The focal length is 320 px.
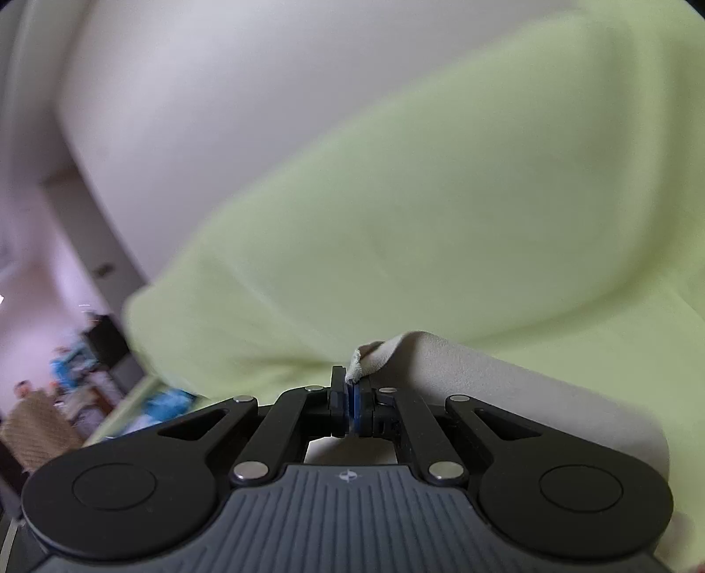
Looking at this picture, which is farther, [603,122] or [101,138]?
[101,138]

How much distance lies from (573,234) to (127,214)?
1734 mm

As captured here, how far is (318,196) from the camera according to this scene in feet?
1.566

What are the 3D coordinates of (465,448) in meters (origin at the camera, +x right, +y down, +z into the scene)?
(0.028, 0.038, 0.069)

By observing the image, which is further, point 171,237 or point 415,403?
point 171,237

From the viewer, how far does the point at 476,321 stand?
479 mm

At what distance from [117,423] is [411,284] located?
138.0cm

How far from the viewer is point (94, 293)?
6.800 ft

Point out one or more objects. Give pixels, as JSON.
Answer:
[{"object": "cloth", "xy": [507, 388]}]

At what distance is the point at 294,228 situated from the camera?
522 millimetres

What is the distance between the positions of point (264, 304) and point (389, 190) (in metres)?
0.367

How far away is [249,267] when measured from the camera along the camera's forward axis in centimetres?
61.5

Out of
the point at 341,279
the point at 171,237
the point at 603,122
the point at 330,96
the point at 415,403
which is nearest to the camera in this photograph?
the point at 415,403

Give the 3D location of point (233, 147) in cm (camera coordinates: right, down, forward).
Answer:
(-37.1, -47.1, 93.8)

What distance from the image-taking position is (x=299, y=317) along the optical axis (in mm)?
628

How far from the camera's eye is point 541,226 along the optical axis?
0.359 metres

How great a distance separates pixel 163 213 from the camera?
1.219 m

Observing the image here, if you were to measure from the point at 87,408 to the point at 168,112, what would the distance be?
2.188 m
